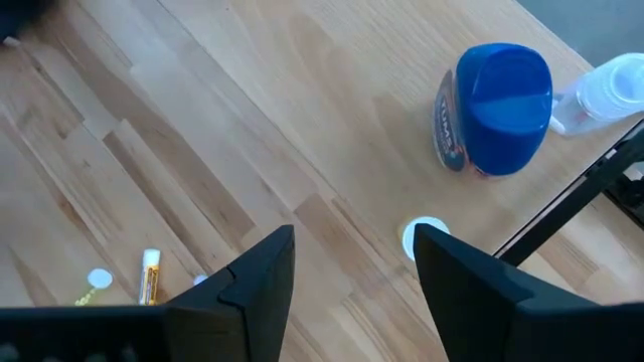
Input: What depth would a depth sensor at the camera report for the blue bottle at 500,110? Use cm.
Output: ~15.0 cm.
Input: Check whether pixel 424,28 lies at a greater depth than pixel 593,266. Return a boolean.
Output: False
Input: Which of pixel 434,45 and pixel 47,62 is at the greater distance from the camera?
Output: Pixel 47,62.
Input: So which is further, pixel 571,128 or pixel 163,37?
Output: Pixel 163,37.
Input: distance camera pixel 376,283
Use cm.
Output: ~38.2 cm.
